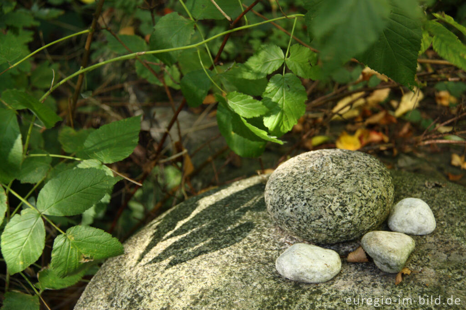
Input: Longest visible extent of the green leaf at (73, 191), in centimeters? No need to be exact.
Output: Roughly 7 cm at its longest.
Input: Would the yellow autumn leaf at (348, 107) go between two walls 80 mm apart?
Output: Yes.
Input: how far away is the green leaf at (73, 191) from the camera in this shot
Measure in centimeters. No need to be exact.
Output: The camera is 40 cm from the green leaf at (73, 191).
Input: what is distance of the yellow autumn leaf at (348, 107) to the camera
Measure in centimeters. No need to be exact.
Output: The yellow autumn leaf at (348, 107) sits about 69 cm away.
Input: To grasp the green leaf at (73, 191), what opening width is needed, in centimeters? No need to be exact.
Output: I'd put it at 4 cm.
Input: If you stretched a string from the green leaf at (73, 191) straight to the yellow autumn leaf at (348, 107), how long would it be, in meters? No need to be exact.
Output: About 0.44 m apart.
